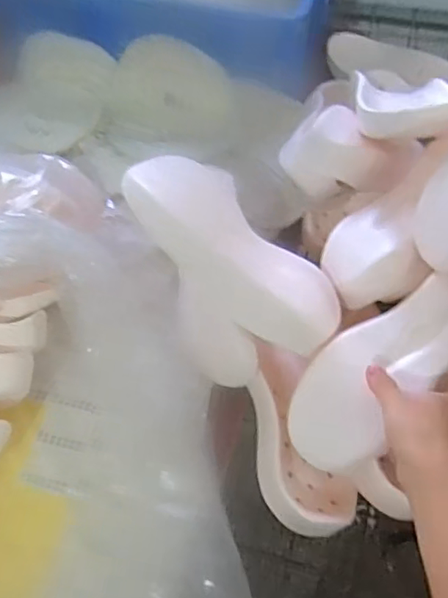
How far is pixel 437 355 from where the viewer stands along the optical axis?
552mm

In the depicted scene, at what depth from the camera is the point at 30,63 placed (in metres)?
0.851

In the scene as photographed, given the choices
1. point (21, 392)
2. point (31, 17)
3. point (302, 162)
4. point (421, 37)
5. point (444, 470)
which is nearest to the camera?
point (444, 470)

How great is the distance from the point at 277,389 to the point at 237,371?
45mm

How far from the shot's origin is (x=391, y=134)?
613 millimetres

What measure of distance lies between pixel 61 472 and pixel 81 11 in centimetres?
61.9

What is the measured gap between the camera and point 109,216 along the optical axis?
757 mm

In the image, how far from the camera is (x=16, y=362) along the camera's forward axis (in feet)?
2.036

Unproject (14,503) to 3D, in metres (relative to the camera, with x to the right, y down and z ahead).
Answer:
(-0.215, 0.210, 0.584)

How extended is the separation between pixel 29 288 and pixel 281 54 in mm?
488

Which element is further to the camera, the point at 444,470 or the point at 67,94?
the point at 67,94

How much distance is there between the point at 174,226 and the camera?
586mm

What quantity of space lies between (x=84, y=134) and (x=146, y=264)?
252mm

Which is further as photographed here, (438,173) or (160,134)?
(160,134)

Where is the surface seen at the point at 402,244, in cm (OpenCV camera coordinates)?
(17.8, -5.4, 58.7)

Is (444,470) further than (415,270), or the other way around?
(415,270)

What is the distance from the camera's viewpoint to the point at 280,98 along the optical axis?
0.822m

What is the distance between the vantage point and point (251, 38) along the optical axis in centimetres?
83.2

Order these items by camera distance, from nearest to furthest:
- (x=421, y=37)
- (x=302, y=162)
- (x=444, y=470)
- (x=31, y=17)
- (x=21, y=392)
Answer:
(x=444, y=470) < (x=21, y=392) < (x=302, y=162) < (x=31, y=17) < (x=421, y=37)

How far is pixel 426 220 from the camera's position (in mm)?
573

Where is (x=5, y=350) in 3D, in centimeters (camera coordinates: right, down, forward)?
(-23.3, 5.5, 61.4)

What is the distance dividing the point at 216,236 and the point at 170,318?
133mm

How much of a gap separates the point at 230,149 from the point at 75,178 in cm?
21.8
